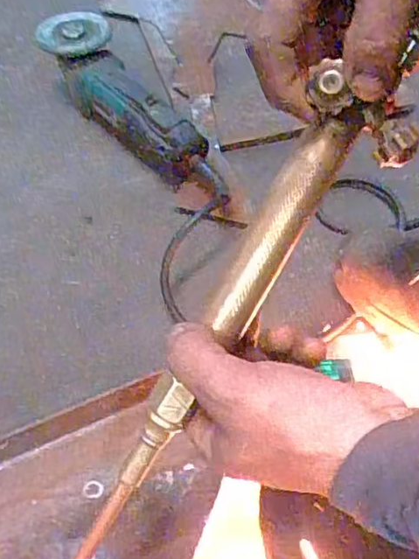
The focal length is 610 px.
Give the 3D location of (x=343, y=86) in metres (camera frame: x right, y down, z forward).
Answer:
(0.064, -0.092, 0.287)

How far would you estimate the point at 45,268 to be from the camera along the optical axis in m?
0.694

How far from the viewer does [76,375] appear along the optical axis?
0.598 meters

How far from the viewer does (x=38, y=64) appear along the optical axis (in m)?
0.791

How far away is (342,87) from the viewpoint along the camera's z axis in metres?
0.288

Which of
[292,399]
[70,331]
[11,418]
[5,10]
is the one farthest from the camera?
[5,10]

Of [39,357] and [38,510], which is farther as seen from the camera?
[39,357]

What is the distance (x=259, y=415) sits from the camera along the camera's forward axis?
10.76 inches

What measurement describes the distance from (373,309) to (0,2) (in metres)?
0.781

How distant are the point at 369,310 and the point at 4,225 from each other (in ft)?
1.381

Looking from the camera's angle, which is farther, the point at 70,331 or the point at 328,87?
the point at 70,331

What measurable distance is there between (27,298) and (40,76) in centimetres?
30.5

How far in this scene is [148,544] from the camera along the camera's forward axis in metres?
0.435

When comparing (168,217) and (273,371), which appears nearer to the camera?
(273,371)

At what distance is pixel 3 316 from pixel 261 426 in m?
0.443

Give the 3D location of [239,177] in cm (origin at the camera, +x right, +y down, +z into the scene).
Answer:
(3.7, -12.6, 75.0)

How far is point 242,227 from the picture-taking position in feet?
2.301

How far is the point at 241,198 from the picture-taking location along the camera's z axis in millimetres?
732

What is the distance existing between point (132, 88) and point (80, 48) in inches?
3.80

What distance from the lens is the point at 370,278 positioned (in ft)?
2.003

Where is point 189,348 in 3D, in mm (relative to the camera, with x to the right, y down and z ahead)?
(-10, 34, 305)

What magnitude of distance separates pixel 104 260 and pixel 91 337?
10.7 cm

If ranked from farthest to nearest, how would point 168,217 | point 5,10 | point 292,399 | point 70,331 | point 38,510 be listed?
point 5,10 → point 168,217 → point 70,331 → point 38,510 → point 292,399
